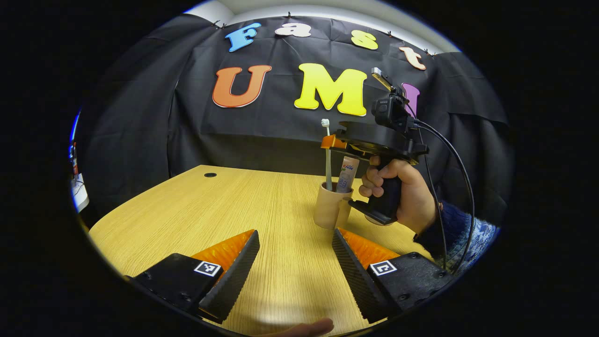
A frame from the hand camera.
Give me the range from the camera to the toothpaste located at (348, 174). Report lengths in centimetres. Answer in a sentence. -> The distance between the lens and the toothpaste located at (348, 174) is 27.9 cm.
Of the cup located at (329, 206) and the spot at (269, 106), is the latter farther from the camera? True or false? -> true
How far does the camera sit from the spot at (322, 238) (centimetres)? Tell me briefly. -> The spot at (322, 238) is at a depth of 25.6 cm.
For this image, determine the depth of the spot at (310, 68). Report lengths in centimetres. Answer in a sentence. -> The photo places the spot at (310, 68) at a depth of 55.2 cm.
